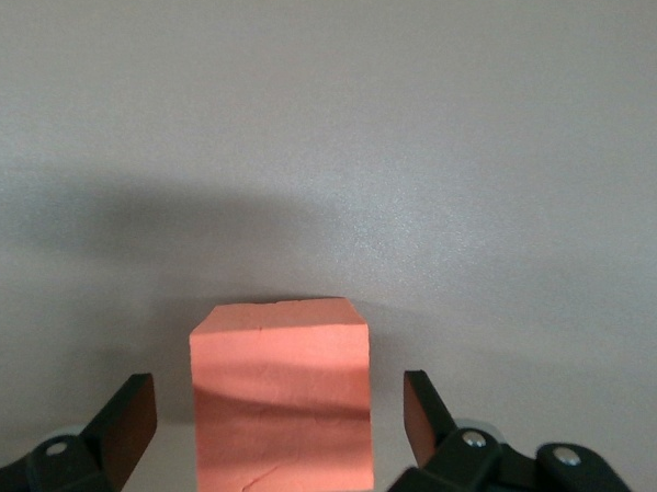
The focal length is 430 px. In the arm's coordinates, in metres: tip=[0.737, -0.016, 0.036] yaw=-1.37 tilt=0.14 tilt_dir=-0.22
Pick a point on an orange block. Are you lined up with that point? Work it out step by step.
Orange block: pixel (282, 392)
Where the gripper would land: (280, 385)
Offset right in the picture ≈ 0.002 m
Offset up in the picture ≈ 0.008 m
Picture right, in the arm's axes = (cos(yaw), sin(yaw)) = (cos(-1.37), sin(-1.37)) = (0.199, -0.980)
Picture up, in the arm's axes = (-sin(yaw), cos(yaw)) = (0.980, 0.199)
Move = offset right × picture right + offset up × picture up = 0.002 × (0.199, -0.980) + 0.008 × (0.980, 0.199) = (0.008, 0.000) m
Goal = tip + move = (0.737, -0.016) + (0.008, 0.000) = (0.745, -0.016) m
Distance to move = √(0.008² + 0.000²) = 0.008 m
Lined up (within 0.02 m)? 0.008 < 0.02, so yes
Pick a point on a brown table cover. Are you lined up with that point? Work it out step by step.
Brown table cover: pixel (306, 109)
Where the gripper would land: (280, 385)
Offset right in the picture ≈ 0.015 m
Offset up in the picture ≈ 0.116 m
Picture right, in the arm's axes = (cos(yaw), sin(yaw)) = (cos(-1.37), sin(-1.37)) = (0.199, -0.980)
Picture up, in the arm's axes = (-sin(yaw), cos(yaw)) = (0.980, 0.199)
Move = offset right × picture right + offset up × picture up = 0.015 × (0.199, -0.980) + 0.116 × (0.980, 0.199) = (0.117, 0.008) m
Goal = tip + move = (0.737, -0.016) + (0.117, 0.008) = (0.854, -0.008) m
Distance to move = √(0.117² + 0.008²) = 0.117 m
Lined up (within 0.02 m)? 0.117 ≥ 0.02, so no
